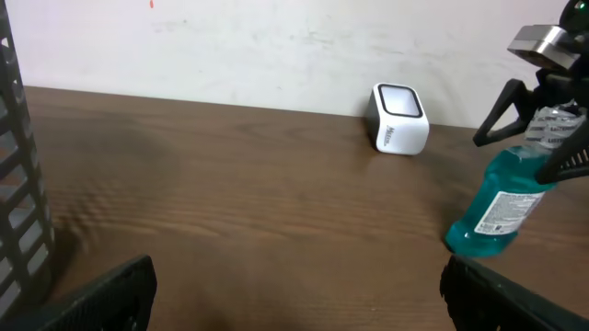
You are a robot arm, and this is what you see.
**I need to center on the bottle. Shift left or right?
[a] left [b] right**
b

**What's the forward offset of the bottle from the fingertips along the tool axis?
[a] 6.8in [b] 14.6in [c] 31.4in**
a

